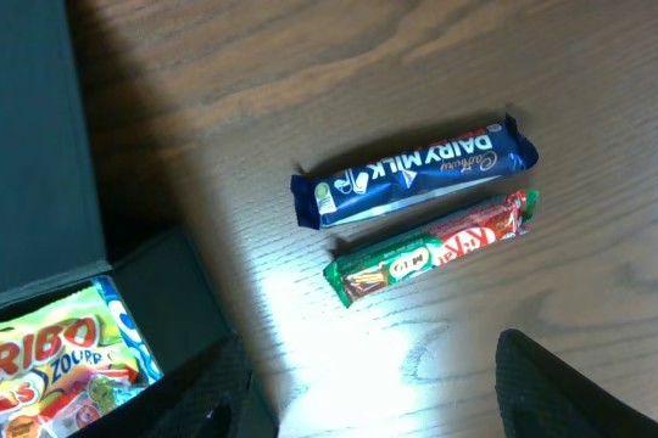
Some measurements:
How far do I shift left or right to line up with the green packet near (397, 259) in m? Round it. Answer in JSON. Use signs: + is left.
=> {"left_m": -0.02}
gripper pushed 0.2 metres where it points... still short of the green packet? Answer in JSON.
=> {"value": false}
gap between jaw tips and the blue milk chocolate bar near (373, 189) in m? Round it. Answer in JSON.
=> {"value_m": 0.15}
